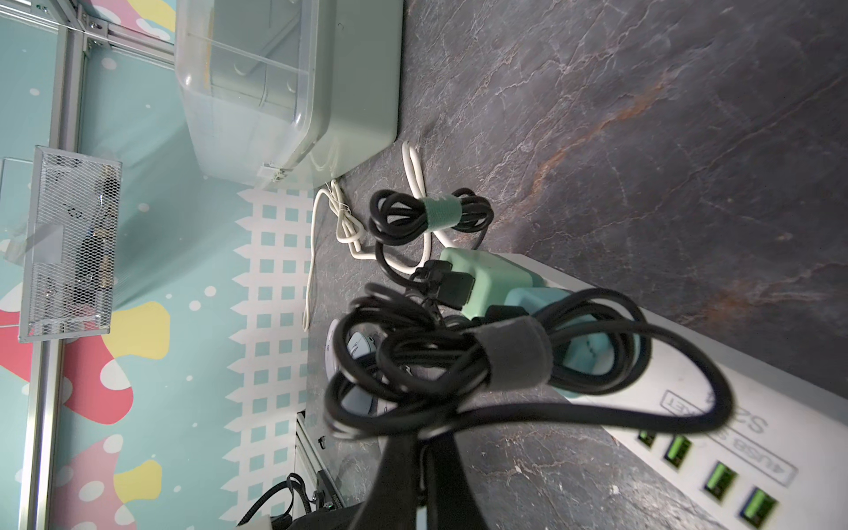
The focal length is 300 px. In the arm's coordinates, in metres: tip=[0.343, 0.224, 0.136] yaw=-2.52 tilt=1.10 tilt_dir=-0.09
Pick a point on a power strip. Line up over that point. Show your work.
Power strip: at (764, 471)
Going straight down, the gripper lands at: (608, 377)
Offset right in the image ≈ 0.059 m
Offset up in the image ≈ -0.014 m
Image right, in the arm's axes = (cos(yaw), sin(yaw)) = (cos(-2.52), sin(-2.52)) = (-0.813, -0.582)
Image up, in the arm's axes = (-sin(yaw), cos(yaw)) = (0.582, -0.813)
Move = offset right × image right + offset up × image up = 0.059 × (-0.813, -0.582) + (-0.014) × (0.582, -0.813) = (-0.056, -0.023) m
New position = tip + move = (0.343, 0.224) + (-0.056, -0.023) = (0.287, 0.201) m
Distance to move = √((-0.056)² + (-0.023)²) = 0.061 m
Lined up before the move (within 0.02 m)? 0.061 ≥ 0.02, so no
